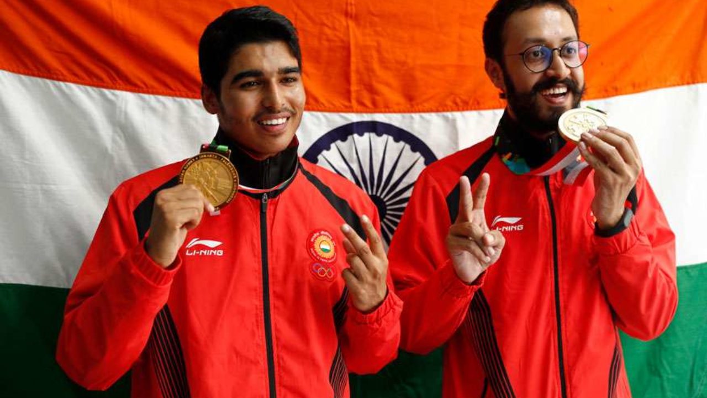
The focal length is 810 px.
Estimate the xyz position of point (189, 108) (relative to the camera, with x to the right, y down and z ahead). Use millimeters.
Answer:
(-622, -344, 3051)

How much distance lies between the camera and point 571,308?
8.02 ft

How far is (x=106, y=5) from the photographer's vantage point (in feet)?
9.52

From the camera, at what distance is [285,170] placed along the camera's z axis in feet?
7.79

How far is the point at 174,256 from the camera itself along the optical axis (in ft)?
6.59

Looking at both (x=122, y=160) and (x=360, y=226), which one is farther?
(x=122, y=160)

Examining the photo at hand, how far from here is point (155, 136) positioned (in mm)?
3004

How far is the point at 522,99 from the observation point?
103 inches

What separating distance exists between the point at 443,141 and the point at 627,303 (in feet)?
3.63

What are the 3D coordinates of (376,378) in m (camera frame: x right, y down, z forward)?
(0.09, 0.69, 3.10)

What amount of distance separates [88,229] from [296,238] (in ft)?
3.28

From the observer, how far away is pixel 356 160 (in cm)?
318

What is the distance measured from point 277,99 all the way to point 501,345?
991mm

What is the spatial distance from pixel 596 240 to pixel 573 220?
0.17 m

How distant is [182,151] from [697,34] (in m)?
2.12

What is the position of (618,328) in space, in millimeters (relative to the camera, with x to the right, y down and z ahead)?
(936, 456, 2846)

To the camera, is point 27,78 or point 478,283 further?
point 27,78

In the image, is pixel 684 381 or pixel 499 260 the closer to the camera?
pixel 499 260

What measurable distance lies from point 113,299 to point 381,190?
1.40 m

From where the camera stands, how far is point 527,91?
2588 mm

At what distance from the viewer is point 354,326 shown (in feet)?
7.34
